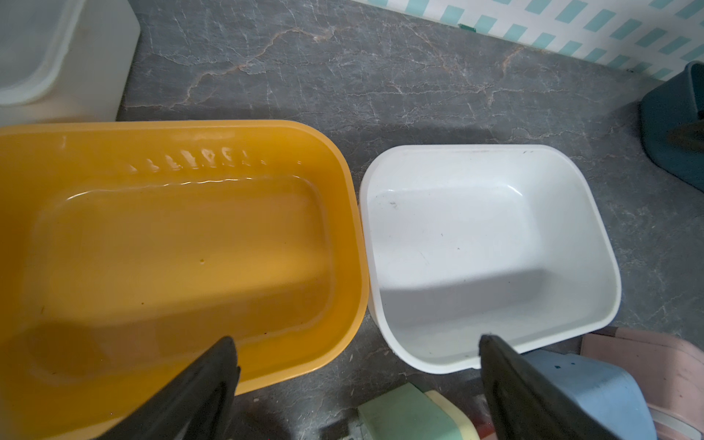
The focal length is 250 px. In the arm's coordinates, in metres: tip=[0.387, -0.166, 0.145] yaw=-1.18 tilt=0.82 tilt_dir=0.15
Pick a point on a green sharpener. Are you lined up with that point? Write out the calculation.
Green sharpener: at (403, 415)
Where the gripper would land if it went straight down: (319, 324)
Offset right in the image ≈ 0.055 m
Offset up in the image ≈ -0.053 m
Image right, in the arm's axes = (cos(yaw), sin(yaw)) = (cos(-1.18), sin(-1.18)) = (0.381, -0.925)
Image up, in the arm's axes = (-sin(yaw), cos(yaw)) = (0.925, 0.381)
Move = offset right * image right + offset up * image up = 0.055 * (0.381, -0.925) + (-0.053) * (0.925, 0.381) = (-0.028, -0.071) m
Target = tip + move = (0.387, -0.166) + (-0.028, -0.071) = (0.359, -0.237) m
Distance to move = sqrt((-0.028)^2 + (-0.071)^2) = 0.076 m
Lined up (within 0.02 m)? 0.076 >= 0.02, so no
